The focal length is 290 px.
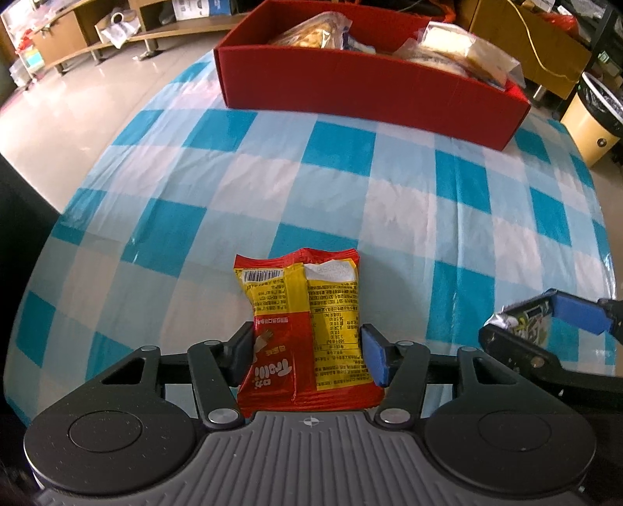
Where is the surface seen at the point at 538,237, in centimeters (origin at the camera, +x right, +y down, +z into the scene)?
(20.2, -2.3, 20.1)

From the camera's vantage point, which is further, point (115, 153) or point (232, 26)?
point (232, 26)

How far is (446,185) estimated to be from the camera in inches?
8.38

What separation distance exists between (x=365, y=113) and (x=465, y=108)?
9.2cm

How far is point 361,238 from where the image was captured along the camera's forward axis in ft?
0.630

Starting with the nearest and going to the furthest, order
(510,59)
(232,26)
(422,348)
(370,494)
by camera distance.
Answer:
(370,494)
(422,348)
(510,59)
(232,26)

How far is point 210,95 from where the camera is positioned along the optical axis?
0.833 feet

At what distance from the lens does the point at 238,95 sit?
0.739ft

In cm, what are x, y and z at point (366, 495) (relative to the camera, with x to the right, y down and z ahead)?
(1.0, 4.1, 3.8)

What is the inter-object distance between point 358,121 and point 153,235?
196 millimetres

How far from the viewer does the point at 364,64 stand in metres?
0.185

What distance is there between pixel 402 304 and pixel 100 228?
0.236 m

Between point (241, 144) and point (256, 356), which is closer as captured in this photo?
point (256, 356)

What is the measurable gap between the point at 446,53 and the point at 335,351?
291 mm

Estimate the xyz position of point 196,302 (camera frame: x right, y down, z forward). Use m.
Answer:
(-0.072, 0.025, 0.173)

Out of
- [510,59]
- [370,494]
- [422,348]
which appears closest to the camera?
[370,494]

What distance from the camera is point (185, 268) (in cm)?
18.1

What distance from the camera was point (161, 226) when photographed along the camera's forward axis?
19.2cm

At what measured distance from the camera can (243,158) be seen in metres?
0.216

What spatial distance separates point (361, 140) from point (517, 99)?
0.150 meters

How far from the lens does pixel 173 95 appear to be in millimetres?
260

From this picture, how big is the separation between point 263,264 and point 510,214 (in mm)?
208
